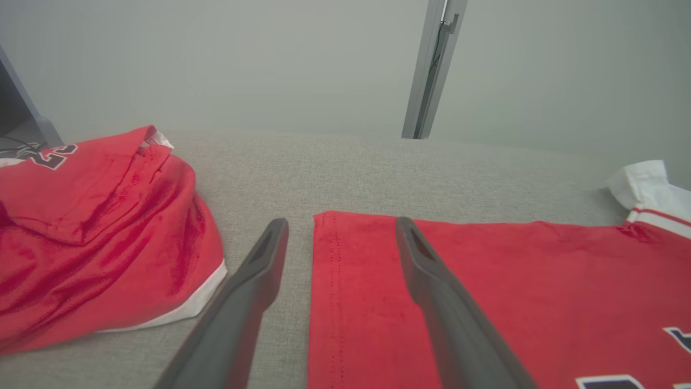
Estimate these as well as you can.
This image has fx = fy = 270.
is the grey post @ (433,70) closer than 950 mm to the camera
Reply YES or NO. YES
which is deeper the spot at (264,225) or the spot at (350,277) the spot at (264,225)
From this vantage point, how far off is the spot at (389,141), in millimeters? roughly 365 mm
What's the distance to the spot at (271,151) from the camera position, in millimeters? roughly 320 mm
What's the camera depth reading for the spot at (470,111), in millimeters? roughly 636 mm
